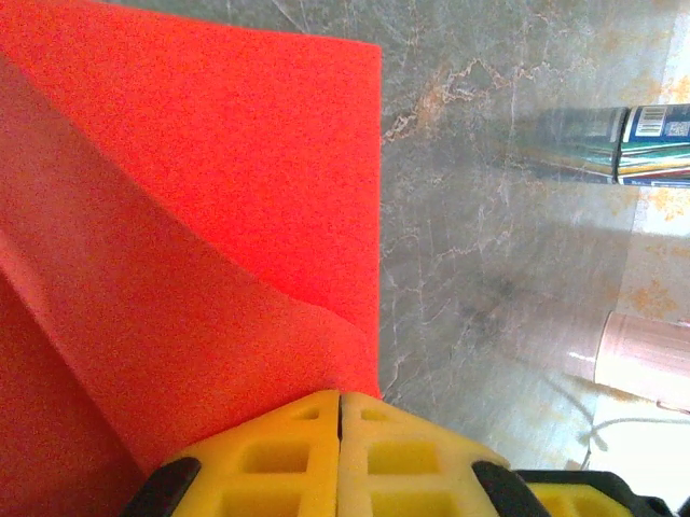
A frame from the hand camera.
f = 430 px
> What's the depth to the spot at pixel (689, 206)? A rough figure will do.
55 centimeters
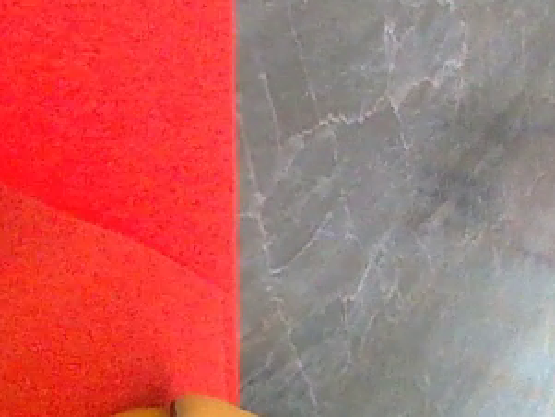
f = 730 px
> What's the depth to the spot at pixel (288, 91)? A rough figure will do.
11 centimeters
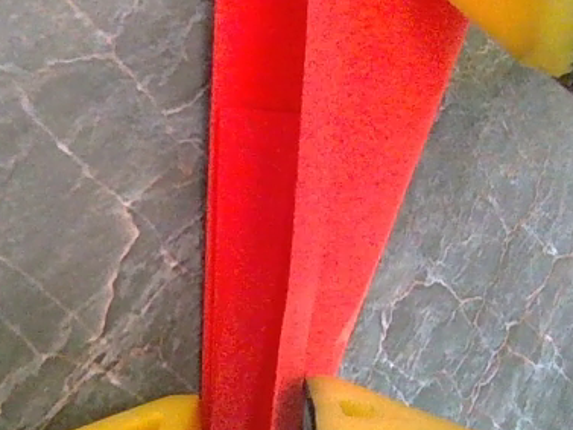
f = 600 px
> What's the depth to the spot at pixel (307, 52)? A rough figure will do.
10 centimeters
